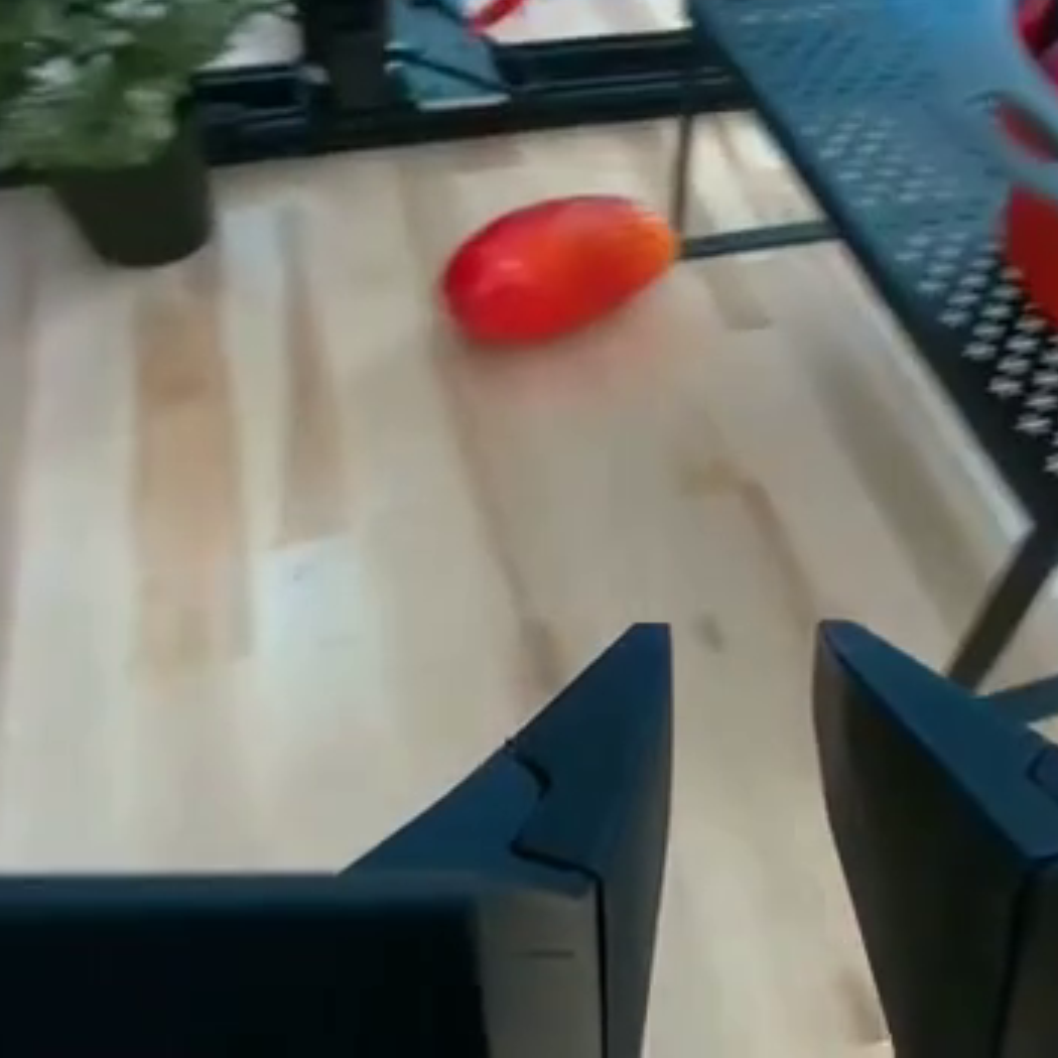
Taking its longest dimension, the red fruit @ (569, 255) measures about 11 centimeters.
